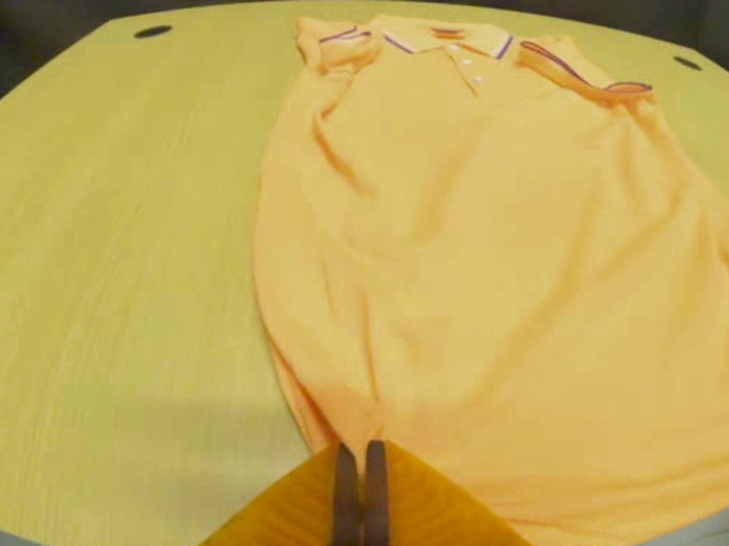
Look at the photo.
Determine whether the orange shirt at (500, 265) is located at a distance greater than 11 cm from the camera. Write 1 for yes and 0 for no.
1

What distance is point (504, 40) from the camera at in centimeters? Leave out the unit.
47.3

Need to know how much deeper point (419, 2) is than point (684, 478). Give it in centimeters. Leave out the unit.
53.7

